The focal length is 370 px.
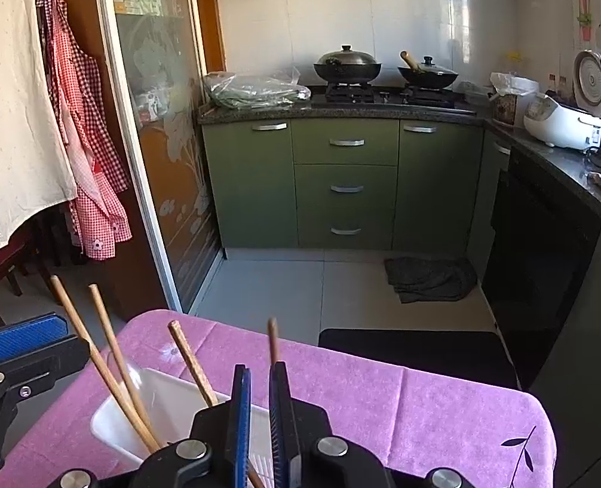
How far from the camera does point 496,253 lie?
138.3 cm

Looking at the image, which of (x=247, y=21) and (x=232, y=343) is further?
(x=247, y=21)

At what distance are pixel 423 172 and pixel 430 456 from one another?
1.46 metres

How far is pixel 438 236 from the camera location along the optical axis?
5.797 ft

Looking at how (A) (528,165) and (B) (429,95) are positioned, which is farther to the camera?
(B) (429,95)

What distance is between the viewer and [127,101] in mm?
983

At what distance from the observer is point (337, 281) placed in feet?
5.90

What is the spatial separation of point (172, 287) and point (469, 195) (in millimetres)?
1388

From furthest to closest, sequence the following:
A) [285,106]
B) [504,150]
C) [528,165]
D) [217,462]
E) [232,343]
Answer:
[285,106] → [504,150] → [528,165] → [232,343] → [217,462]

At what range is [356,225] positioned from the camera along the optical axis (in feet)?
5.88

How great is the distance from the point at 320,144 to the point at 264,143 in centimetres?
24.9

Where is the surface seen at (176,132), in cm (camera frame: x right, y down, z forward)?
(-48.9, -46.6, 139.5)

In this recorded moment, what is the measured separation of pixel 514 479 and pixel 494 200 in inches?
51.51

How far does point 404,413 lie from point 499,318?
1.21 meters

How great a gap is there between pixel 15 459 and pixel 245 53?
208.2 centimetres

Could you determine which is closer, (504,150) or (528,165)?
(528,165)

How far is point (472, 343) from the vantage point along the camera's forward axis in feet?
4.45

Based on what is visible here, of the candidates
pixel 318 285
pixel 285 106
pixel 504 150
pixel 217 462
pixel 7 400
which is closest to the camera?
pixel 217 462

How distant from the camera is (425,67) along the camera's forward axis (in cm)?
154.1

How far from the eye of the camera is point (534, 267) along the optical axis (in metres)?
1.04

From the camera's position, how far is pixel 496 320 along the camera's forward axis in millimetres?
1349

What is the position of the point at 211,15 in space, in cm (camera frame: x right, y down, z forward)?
(-43.6, -127.1, 169.5)

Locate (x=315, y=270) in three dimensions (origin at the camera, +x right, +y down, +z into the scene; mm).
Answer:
(75, 132, 1870)
